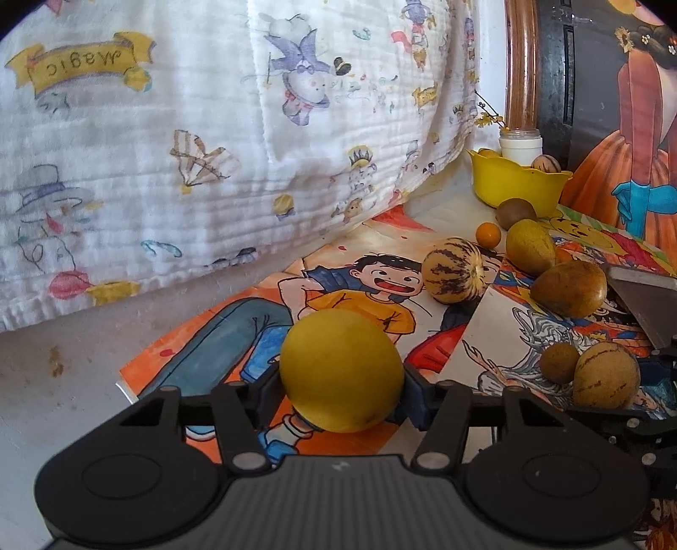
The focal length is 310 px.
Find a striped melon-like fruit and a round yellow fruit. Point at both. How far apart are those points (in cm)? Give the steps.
Striped melon-like fruit: at (452, 270), depth ≈ 21.8 cm
Round yellow fruit: at (342, 371), depth ≈ 11.7 cm
Difference in the image plane ≈ 9.3 cm
Depth difference = 21.8 − 11.7 = 10.1 cm
Straight-line distance = √(difference in the image plane² + depth difference²) = √(9.3² + 10.1²) = 13.7 cm
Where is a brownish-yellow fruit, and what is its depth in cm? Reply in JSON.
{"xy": [572, 289], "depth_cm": 20.7}
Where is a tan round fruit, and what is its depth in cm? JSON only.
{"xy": [558, 361], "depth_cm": 15.6}
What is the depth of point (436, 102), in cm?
29.8
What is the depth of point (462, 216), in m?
0.45
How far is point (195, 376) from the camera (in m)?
0.16
